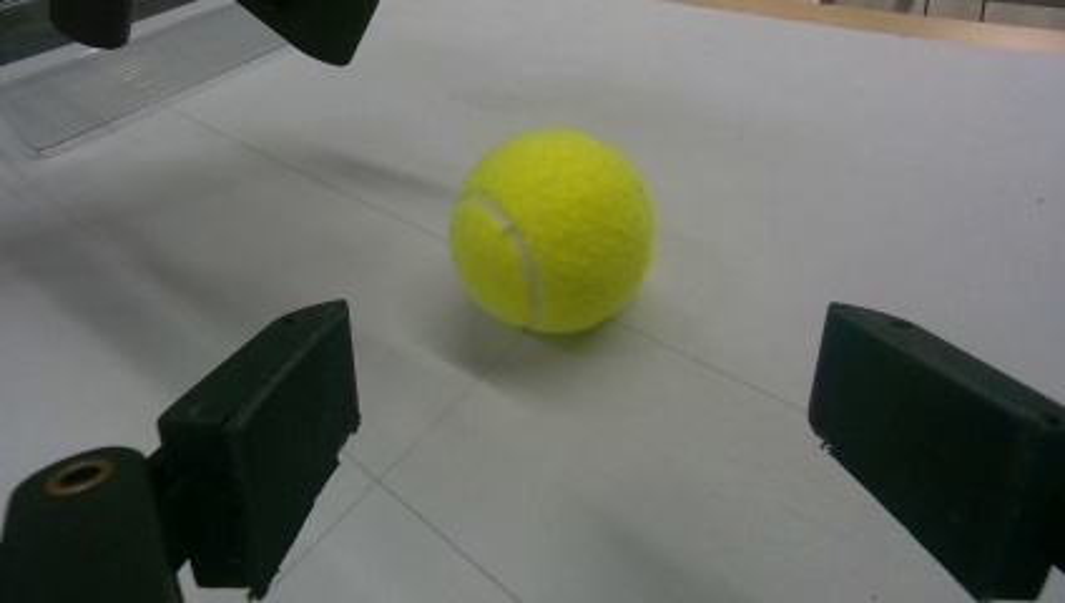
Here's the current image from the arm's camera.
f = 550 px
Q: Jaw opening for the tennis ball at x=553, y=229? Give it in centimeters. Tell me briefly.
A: 6.3 cm, roughly.
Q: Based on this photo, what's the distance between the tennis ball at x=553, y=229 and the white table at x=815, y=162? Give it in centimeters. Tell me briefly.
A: roughly 17.0 cm
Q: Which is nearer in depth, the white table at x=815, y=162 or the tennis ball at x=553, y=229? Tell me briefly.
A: Looks like the tennis ball.
